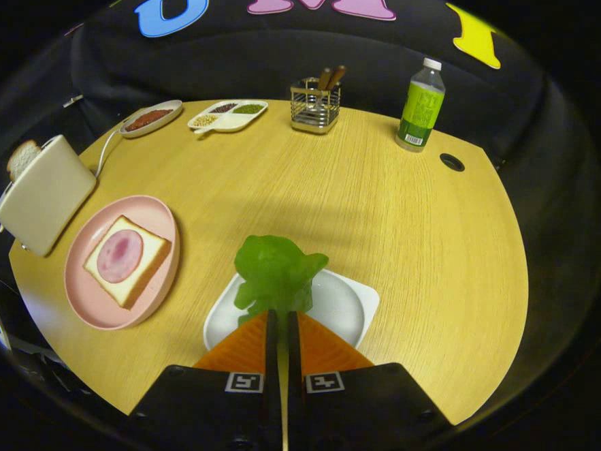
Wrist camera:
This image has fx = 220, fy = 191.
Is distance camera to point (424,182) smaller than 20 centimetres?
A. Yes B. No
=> B. No
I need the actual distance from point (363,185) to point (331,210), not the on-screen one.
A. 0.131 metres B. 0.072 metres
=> B. 0.072 metres
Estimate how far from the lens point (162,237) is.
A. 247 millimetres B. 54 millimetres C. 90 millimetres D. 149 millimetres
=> A. 247 millimetres
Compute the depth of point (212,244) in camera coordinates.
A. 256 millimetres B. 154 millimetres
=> A. 256 millimetres
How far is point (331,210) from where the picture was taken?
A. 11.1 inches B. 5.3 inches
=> A. 11.1 inches
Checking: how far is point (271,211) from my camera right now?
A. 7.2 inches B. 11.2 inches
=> B. 11.2 inches
